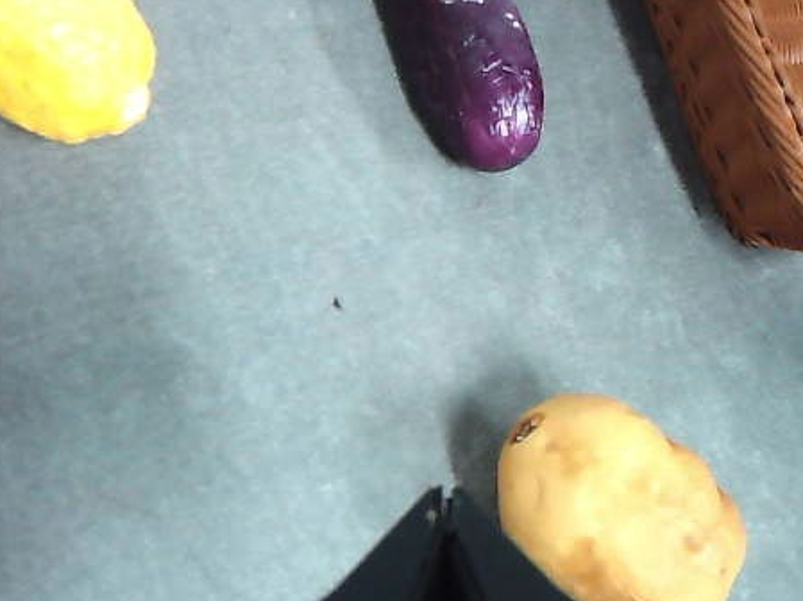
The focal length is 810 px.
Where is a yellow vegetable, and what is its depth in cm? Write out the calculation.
Location: (616, 510)
Opposite edges: (510, 433), (726, 593)
Size in pixels = √((726 − 510)² + (593 − 433)²) = 269 px
Real size ≈ 8.0 cm
Depth = focal length × real size ÷ size in pixels = 810 × 8.0 ÷ 269 = 24.1 cm
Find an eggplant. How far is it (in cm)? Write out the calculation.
Location: (449, 15)
Opposite edges: (393, 57), (519, 15)
Size in pixels = √((519 − 393)² + (57 − 15)²) = 133 px
Real size ≈ 4.9 cm
Depth = focal length × real size ÷ size in pixels = 810 × 4.9 ÷ 133 = 29.8 cm
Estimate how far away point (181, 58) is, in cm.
25.6
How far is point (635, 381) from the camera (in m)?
0.321
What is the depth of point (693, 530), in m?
0.239
